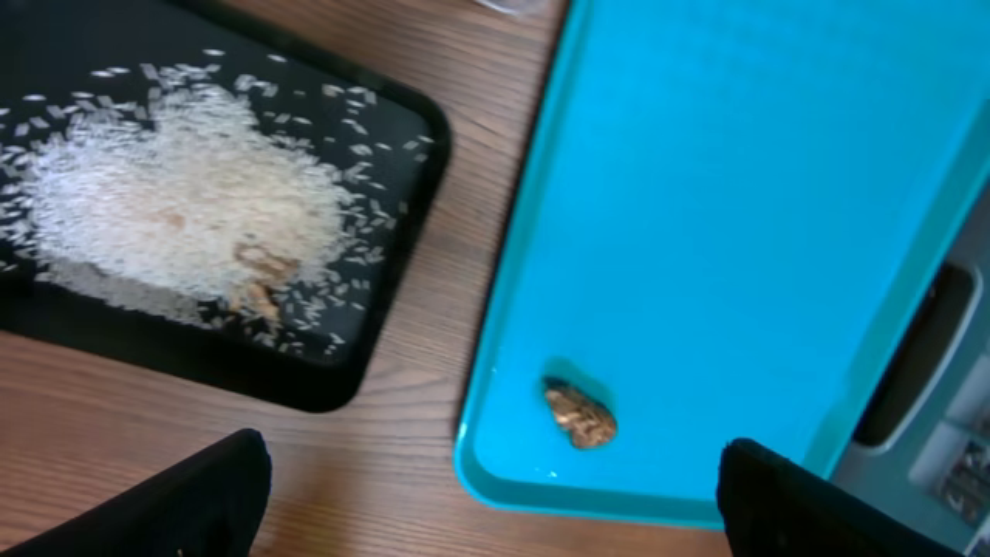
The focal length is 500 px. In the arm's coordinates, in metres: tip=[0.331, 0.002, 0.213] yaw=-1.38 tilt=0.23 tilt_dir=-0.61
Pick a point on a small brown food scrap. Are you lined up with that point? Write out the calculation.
Small brown food scrap: at (582, 416)
Going straight down, the gripper lands at: (436, 228)
Offset right in the image ≈ 0.090 m
Offset up in the image ≈ -0.119 m
Image right, in the arm's axes = (cos(yaw), sin(yaw)) = (cos(-1.38), sin(-1.38)) = (0.190, -0.982)
Image up, in the arm's axes = (-sin(yaw), cos(yaw)) = (0.982, 0.190)
Move = offset right × image right + offset up × image up = 0.090 × (0.190, -0.982) + (-0.119) × (0.982, 0.190) = (-0.100, -0.111) m
New position = tip + move = (0.331, 0.002) + (-0.100, -0.111) = (0.231, -0.109) m
Distance to move = √((-0.100)² + (-0.111)²) = 0.149 m
Lined up (within 0.02 m)? 0.149 ≥ 0.02, so no
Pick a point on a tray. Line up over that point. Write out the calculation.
Tray: at (754, 175)
Going straight down, the gripper lands at: (436, 228)
Offset right in the image ≈ 0.203 m
Offset up in the image ≈ 0.032 m
Image right, in the arm's axes = (cos(yaw), sin(yaw)) = (cos(-1.38), sin(-1.38)) = (0.190, -0.982)
Image up, in the arm's axes = (-sin(yaw), cos(yaw)) = (0.982, 0.190)
Move = offset right × image right + offset up × image up = 0.203 × (0.190, -0.982) + 0.032 × (0.982, 0.190) = (0.070, -0.193) m
New position = tip + move = (0.331, 0.002) + (0.070, -0.193) = (0.401, -0.191) m
Distance to move = √(0.070² + (-0.193)²) = 0.205 m
Lined up before moving (within 0.02 m)? 0.205 ≥ 0.02, so no
